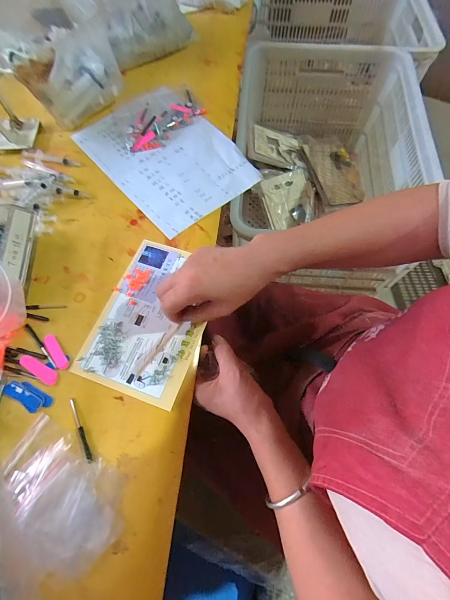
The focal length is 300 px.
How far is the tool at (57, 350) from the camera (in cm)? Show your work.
Edges: (47, 335), (65, 369)
True size parallel to the image plane ≈ 4.9 cm
Apparent size = sqrt((65 - 47)^2 + (369 - 335)^2) = 38 px
Distance from the camera = focal length * true size / apparent size = 300 * 4.9 / 38 = 38.7 cm
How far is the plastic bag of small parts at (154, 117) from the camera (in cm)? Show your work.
Edges: (117, 144), (188, 89)
True size parallel to the image plane ≈ 16.3 cm
Apparent size = sqrt((188 - 117)^2 + (144 - 89)^2) = 90 px
Distance from the camera = focal length * true size / apparent size = 300 * 16.3 / 90 = 54.3 cm
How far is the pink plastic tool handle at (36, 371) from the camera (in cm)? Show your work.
Edges: (19, 358), (57, 381)
True size parallel to the image plane ≈ 5.3 cm
Apparent size = sqrt((57 - 19)^2 + (381 - 358)^2) = 44 px
Distance from the camera = focal length * true size / apparent size = 300 * 5.3 / 44 = 36.1 cm
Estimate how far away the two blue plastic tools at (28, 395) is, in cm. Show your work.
Edges: (7, 382), (47, 408)
True size parallel to the image plane ≈ 5.5 cm
Apparent size = sqrt((47 - 7)^2 + (408 - 382)^2) = 48 px
Distance from the camera = focal length * true size / apparent size = 300 * 5.5 / 48 = 34.4 cm
